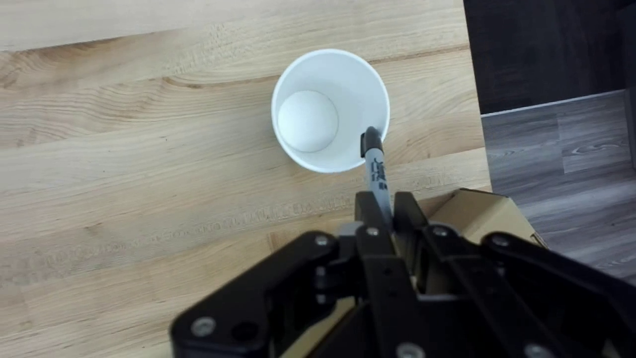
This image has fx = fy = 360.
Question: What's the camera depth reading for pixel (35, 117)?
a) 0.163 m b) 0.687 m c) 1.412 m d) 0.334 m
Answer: d)

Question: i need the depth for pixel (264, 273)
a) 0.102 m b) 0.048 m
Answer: a)

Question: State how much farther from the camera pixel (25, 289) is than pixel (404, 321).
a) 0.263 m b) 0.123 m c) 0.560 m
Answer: a)

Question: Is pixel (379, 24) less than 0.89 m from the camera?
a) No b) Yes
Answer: b)

